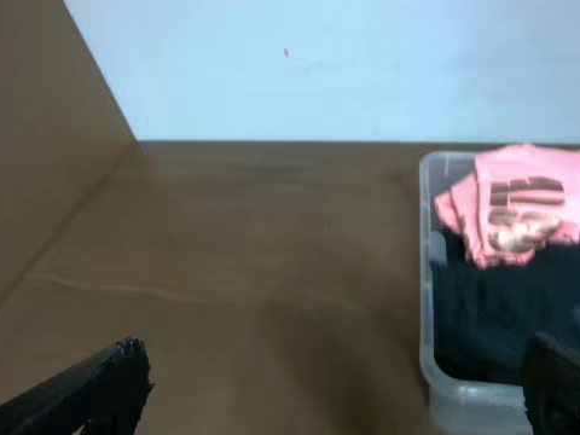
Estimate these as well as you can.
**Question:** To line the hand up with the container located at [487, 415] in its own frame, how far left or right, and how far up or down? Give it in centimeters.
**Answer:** 14.1 cm to the right / 22.9 cm down

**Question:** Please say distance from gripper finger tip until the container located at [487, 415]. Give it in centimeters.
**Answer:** Roughly 31.2 cm

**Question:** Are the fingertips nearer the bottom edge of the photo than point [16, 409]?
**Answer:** No

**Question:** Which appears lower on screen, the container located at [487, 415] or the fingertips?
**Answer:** The container located at [487, 415]

